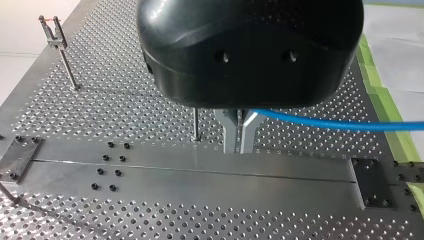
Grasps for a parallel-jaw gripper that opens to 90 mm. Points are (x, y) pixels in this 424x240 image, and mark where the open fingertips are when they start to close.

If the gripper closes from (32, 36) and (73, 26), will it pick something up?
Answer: Yes

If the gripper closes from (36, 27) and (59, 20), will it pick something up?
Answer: No

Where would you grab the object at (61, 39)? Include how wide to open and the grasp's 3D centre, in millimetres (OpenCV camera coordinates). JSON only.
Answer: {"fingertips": [[38, 30], [69, 34]], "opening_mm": 64, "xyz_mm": [-306, -184, 576]}

